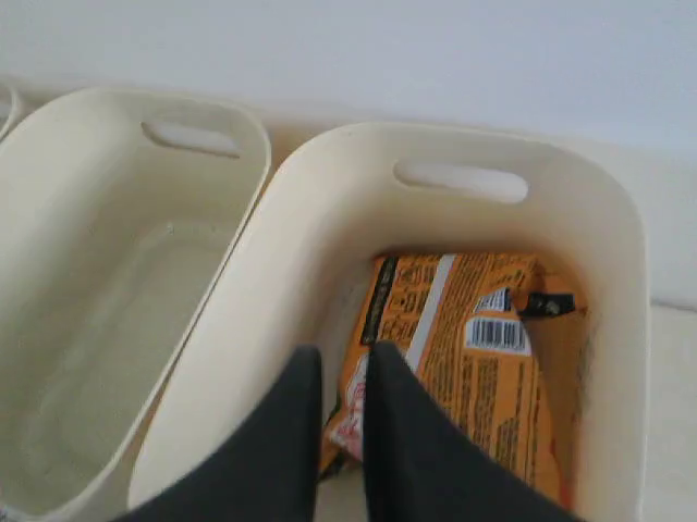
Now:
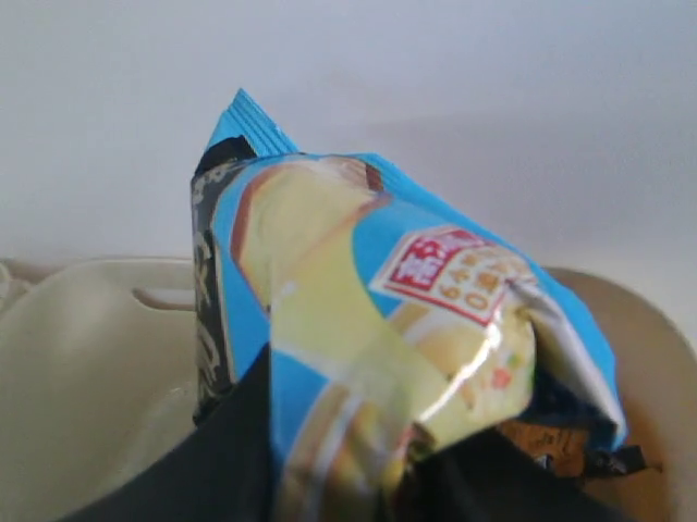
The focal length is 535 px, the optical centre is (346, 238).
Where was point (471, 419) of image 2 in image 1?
moved
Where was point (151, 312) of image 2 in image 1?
[158, 143]
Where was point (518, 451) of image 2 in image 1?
on the gripper
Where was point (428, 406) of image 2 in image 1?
moved
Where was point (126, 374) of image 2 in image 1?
[124, 199]
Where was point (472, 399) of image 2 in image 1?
moved
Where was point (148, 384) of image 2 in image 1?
[141, 213]
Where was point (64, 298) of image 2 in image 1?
[77, 113]
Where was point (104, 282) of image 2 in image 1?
[117, 104]
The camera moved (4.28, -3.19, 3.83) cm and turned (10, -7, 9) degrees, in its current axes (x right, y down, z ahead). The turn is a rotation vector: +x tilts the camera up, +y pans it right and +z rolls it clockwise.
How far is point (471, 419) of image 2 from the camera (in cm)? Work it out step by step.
Same point in image 1: it moved, so can't triangulate
Depth ≈ 7.6 cm
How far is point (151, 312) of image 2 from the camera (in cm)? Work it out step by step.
Same point in image 1: (158, 143)
Lens distortion: small
Without the rotation = (158, 143) rotated by (-10, 7, -9) degrees = (226, 263)
Shift in x = 226 − 151 = 75 px
Pixels from centre = 226 − 346 = -120 px
Depth = (focal length × move right − pixels from centre × move ahead) ÷ shift = (535 × 4.28 − (-120) × 3.83) ÷ 75 = (2289.8 − (-459.6)) ÷ 75 = 2749.4 ÷ 75 = 36.7 cm
